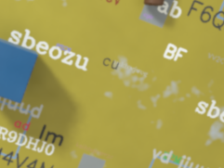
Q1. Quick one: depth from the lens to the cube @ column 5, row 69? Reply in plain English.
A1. The range from the camera to the cube @ column 5, row 69 is 0.295 m.

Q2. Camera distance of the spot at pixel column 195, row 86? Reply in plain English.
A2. In this image, the depth of the spot at pixel column 195, row 86 is roughly 0.375 m.

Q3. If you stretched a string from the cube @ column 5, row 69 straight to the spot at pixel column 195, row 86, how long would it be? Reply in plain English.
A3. The cube @ column 5, row 69 and the spot at pixel column 195, row 86 are 0.175 m apart.

